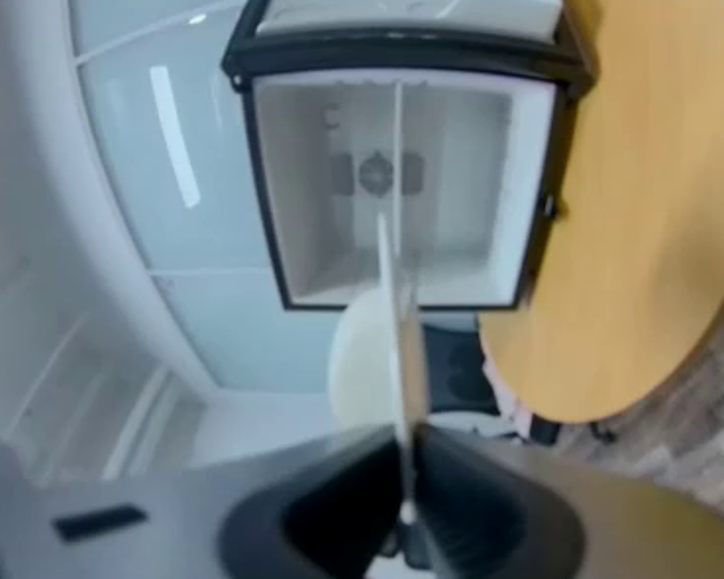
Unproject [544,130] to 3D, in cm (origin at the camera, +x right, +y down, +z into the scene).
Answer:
(24.4, -22.0, 32.6)

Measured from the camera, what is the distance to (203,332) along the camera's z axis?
1686 mm

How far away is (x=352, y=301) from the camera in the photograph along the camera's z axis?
524 millimetres

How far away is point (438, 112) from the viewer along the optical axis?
49.5cm

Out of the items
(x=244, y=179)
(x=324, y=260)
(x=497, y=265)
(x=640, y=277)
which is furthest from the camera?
(x=244, y=179)

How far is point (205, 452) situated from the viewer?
6.345ft

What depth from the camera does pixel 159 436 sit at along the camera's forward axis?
1.953 meters

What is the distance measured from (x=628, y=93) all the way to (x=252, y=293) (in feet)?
4.975

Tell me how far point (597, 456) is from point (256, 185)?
1.678 metres

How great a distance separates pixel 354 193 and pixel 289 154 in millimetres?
184

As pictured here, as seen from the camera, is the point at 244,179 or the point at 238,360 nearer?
the point at 244,179

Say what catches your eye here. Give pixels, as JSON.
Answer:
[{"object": "plate", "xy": [403, 346]}]

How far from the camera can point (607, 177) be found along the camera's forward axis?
0.869 feet

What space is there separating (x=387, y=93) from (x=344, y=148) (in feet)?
0.449

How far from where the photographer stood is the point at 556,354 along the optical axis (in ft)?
1.305

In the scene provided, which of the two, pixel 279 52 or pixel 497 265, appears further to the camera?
pixel 497 265

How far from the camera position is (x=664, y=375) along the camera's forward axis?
184mm

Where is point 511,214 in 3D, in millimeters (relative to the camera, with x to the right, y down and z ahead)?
(254, -130, 458)
